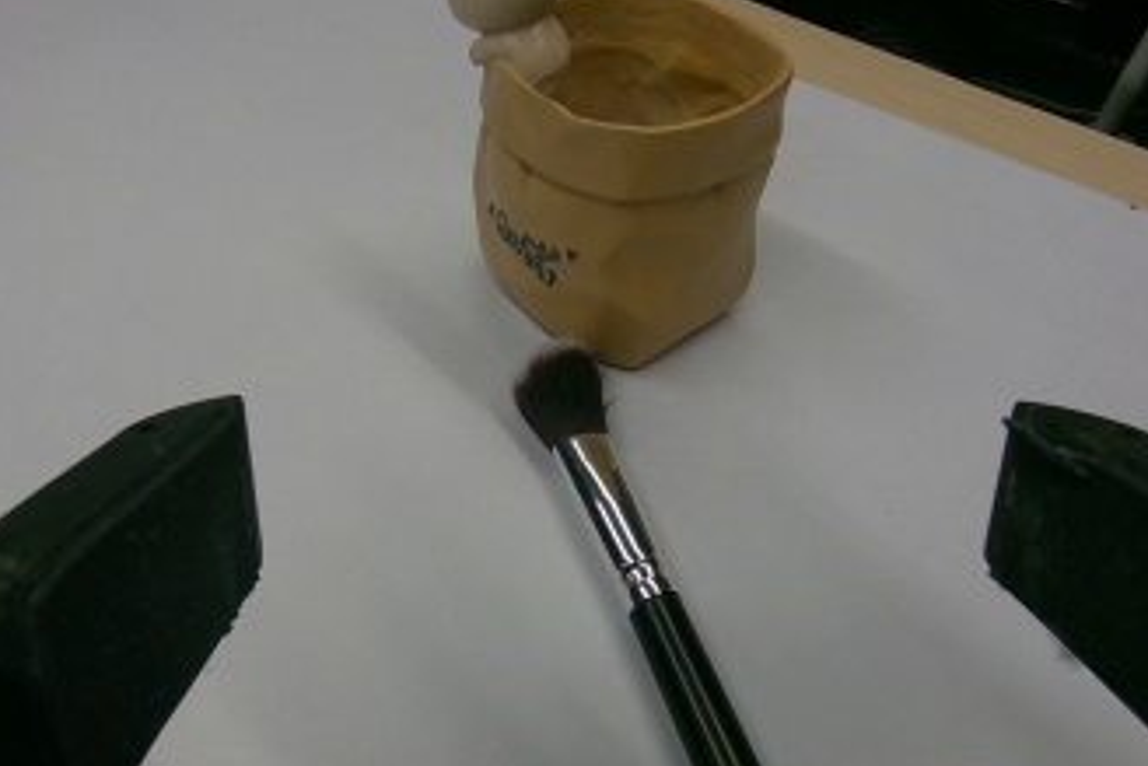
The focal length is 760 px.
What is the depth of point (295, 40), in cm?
36.4
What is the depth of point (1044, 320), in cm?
22.9
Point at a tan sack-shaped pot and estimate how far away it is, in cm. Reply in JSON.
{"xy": [624, 145], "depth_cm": 16.3}
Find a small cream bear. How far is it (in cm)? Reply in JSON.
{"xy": [526, 33], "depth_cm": 17.9}
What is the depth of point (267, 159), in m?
0.293
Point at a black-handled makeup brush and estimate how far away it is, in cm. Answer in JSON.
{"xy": [558, 389], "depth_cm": 19.4}
